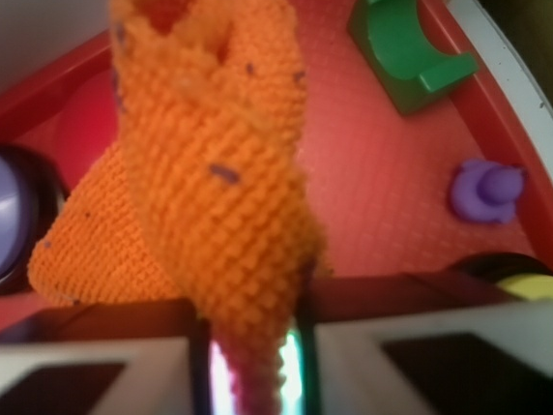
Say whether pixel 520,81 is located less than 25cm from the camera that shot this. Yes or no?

Yes

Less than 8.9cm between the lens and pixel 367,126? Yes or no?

No

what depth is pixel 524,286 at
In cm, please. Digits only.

13.6

